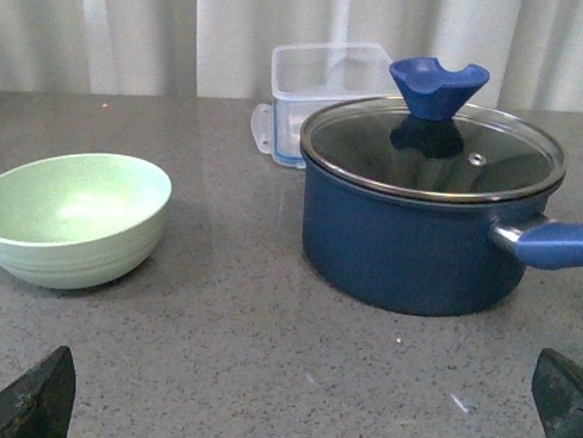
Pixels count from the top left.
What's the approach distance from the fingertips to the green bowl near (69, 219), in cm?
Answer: The axial distance from the jaws to the green bowl near (69, 219) is 30.3 cm.
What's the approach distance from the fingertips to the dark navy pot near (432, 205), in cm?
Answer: The axial distance from the jaws to the dark navy pot near (432, 205) is 19.8 cm.
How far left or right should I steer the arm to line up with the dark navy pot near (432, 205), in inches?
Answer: To line the gripper up with the dark navy pot near (432, 205), it needs to move 3.7 in to the right.
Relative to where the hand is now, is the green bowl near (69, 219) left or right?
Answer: Relative to my fingers, the green bowl near (69, 219) is on my left.
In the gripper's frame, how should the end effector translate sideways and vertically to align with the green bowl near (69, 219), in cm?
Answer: In the gripper's frame, pointing the fingers straight at the green bowl near (69, 219) calls for a shift of 14.6 cm to the left and 13.4 cm down.
